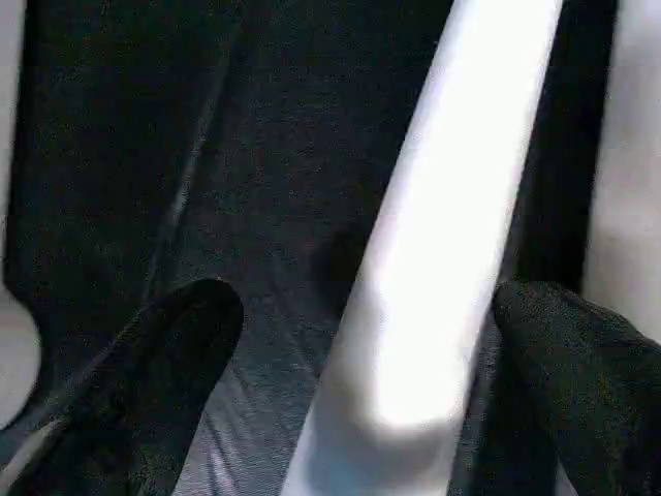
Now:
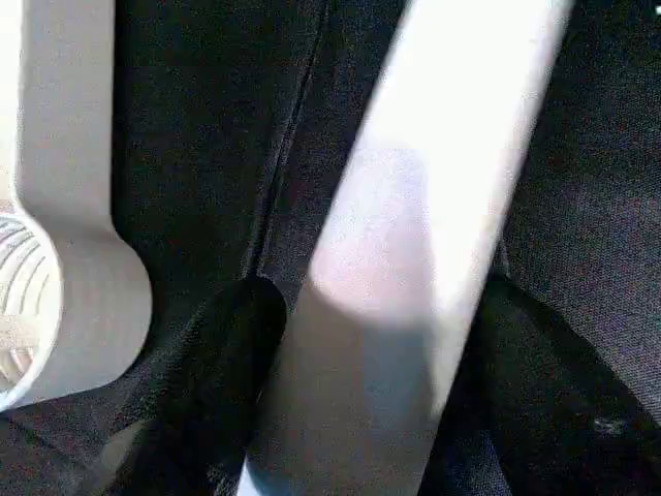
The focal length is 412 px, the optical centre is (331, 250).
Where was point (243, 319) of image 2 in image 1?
on the gripper
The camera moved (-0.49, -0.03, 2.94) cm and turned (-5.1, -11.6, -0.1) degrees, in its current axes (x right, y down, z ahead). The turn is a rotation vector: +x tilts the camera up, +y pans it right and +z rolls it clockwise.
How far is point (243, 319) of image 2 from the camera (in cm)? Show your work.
In image 1: it moves with the camera, so can't triangulate
Depth by eye ≈ 8.2 cm
